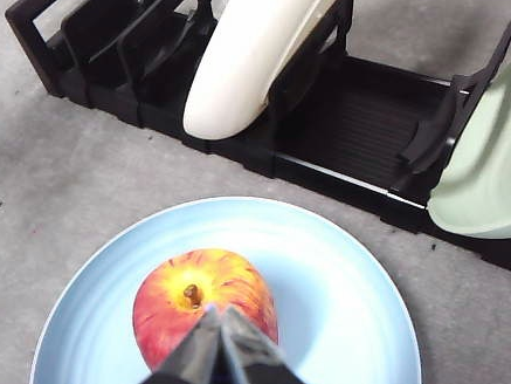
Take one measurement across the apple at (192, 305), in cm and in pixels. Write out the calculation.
Physical size ≈ 6.6 cm
Edge pixels: (133, 318), (267, 289)
Size in the image = sqrt((267 - 133)^2 + (318 - 289)^2) = 137 px
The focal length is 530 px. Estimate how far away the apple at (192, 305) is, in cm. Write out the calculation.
Depth = focal length * physical size / size in the image = 530 * 6.6 / 137 = 25.5 cm
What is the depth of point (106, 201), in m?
0.373
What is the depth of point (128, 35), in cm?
35.2
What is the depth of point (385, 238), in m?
0.323
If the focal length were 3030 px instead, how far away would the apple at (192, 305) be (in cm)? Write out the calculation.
Depth = focal length * physical size / size in the image = 3030 * 6.6 / 137 = 146.0 cm
